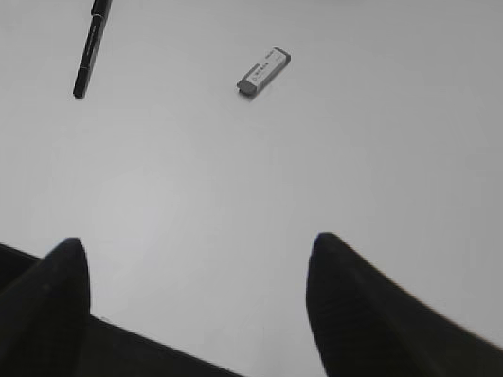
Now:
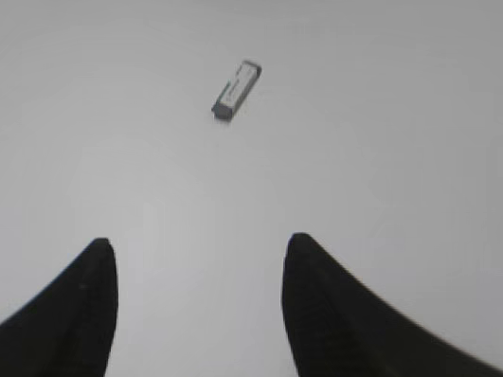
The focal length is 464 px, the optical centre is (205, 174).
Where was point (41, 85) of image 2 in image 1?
[79, 33]
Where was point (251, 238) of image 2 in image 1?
[252, 208]
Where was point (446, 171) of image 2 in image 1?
[449, 183]
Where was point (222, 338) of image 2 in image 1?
[207, 293]
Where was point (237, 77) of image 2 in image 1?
[266, 60]
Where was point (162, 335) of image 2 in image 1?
[151, 280]
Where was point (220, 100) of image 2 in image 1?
[246, 78]
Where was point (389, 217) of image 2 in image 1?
[387, 214]
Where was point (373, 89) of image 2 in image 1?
[394, 95]
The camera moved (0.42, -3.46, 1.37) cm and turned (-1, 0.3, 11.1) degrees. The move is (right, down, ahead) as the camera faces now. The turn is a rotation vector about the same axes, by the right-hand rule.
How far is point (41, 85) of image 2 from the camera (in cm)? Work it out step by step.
Match in image 1: (79, 33)
Lens distortion: small
Corrected for the turn = (79, 33) rotated by (1, -0.3, -11.1) degrees = (50, 51)
Parallax in y = 51 - 85 = -34 px
Pixels from centre = 51 - 174 = -123 px
Depth = (focal length * move down - pixels from centre * move ahead) / parallax = (464 * (-3.46) - (-123) * 1.37) / (-34) = (-1605.44 - (-168.51)) / (-34) = -1436.93 / (-34) = 42.3 cm
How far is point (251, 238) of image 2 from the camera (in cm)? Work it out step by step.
Match in image 1: (252, 208)
Lens distortion: small
Corrected for the turn = (252, 208) rotated by (1, -0.3, -11.1) degrees = (254, 190)
Parallax in y = 190 - 238 = -48 px
Pixels from centre = 190 - 174 = 16 px
Depth = (focal length * move down - pixels from centre * move ahead) / parallax = (464 * (-3.46) - 16 * 1.37) / (-48) = (-1605.44 - 21.92) / (-48) = -1627.36 / (-48) = 33.9 cm
